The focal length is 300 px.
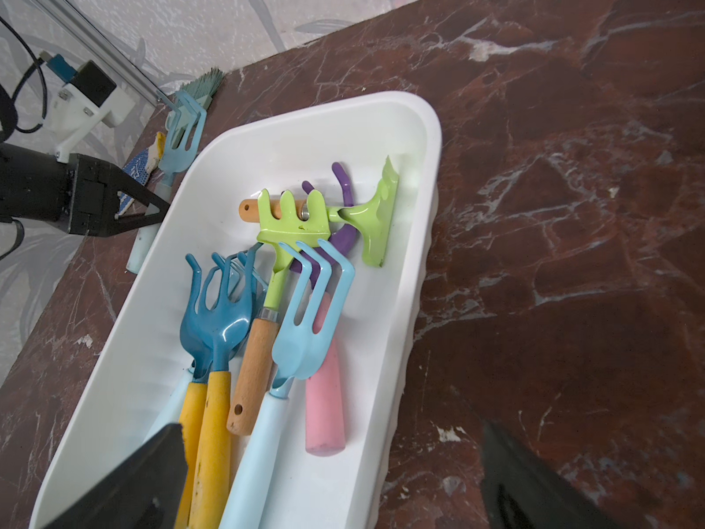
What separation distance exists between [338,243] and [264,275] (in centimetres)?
8.6

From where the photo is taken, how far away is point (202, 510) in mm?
196

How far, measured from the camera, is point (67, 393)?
1.203ft

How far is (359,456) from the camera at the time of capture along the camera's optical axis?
0.624ft

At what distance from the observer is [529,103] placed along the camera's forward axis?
0.236 metres

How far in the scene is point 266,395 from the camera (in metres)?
0.201

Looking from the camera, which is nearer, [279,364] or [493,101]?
[279,364]

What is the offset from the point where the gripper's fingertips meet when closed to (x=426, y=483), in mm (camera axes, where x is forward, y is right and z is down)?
(78, 49, 65)

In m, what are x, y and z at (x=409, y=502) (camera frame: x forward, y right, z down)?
(0.172, 0.032, 0.127)

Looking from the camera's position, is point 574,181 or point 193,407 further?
point 193,407

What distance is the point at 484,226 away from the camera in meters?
0.215

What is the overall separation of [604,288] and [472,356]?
78 mm

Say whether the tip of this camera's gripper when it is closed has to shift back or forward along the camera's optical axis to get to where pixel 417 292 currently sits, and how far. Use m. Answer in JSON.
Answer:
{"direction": "forward", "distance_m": 0.054}

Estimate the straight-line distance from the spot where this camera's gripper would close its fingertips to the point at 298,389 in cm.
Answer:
14.1

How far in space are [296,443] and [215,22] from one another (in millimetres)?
597

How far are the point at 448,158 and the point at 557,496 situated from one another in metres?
0.224

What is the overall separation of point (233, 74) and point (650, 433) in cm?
62.4

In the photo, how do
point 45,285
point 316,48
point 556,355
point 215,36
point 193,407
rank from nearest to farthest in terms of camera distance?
point 556,355, point 193,407, point 316,48, point 215,36, point 45,285

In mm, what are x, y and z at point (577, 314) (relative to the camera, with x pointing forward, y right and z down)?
(175, 123, 26)

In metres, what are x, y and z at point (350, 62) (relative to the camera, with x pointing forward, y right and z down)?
(0.361, -0.005, -0.226)

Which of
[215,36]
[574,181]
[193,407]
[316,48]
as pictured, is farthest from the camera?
[215,36]

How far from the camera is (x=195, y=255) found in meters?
0.288

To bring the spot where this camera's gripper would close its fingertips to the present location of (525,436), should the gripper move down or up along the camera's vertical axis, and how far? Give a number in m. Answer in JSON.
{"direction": "down", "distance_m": 0.033}

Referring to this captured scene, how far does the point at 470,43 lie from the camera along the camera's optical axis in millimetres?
286

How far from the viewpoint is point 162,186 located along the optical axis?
0.460 metres

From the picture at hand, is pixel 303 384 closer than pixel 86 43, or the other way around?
pixel 303 384

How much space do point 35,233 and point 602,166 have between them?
0.841 metres
